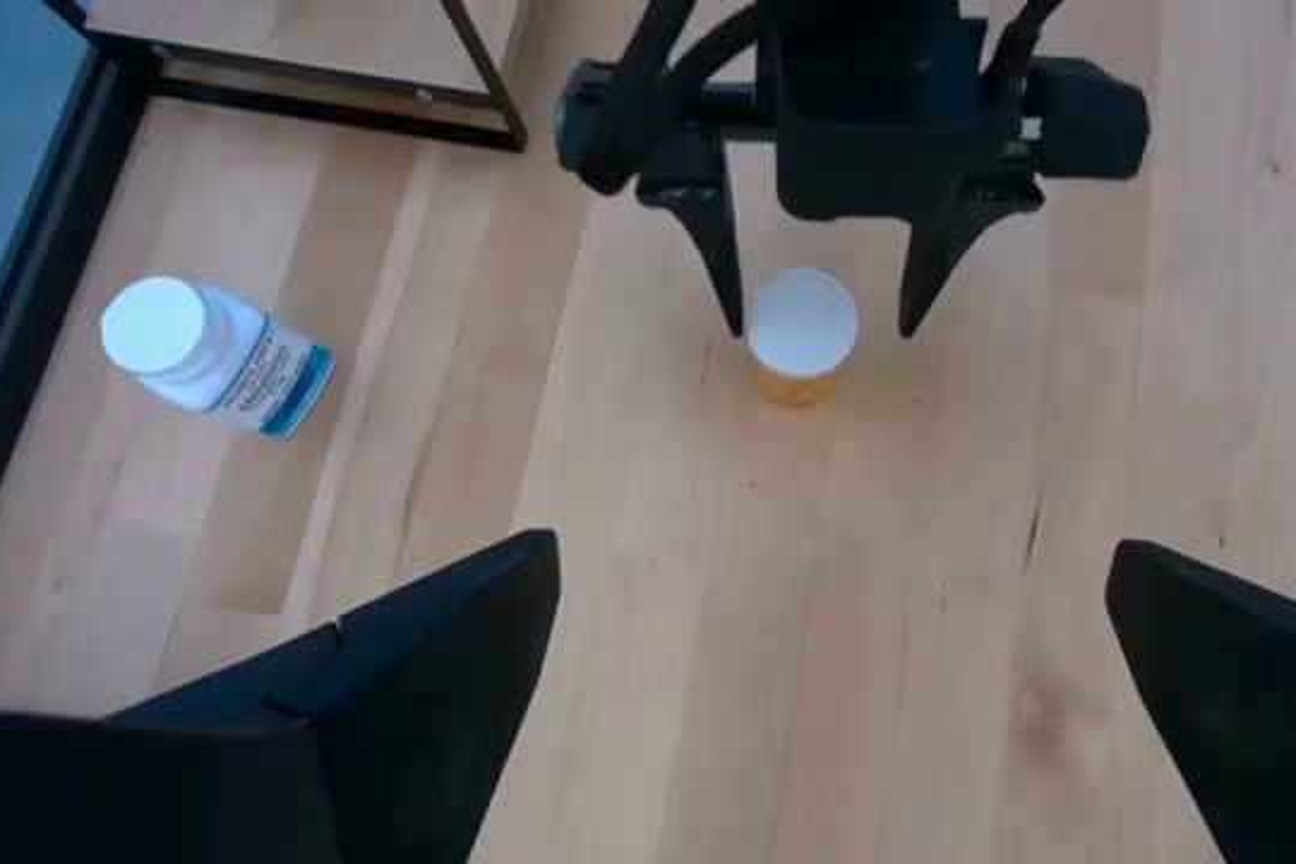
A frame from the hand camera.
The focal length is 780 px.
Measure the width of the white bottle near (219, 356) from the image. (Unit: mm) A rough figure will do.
49 mm
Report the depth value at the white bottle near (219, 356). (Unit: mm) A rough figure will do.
306 mm
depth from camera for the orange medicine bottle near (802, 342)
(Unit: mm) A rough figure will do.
310 mm
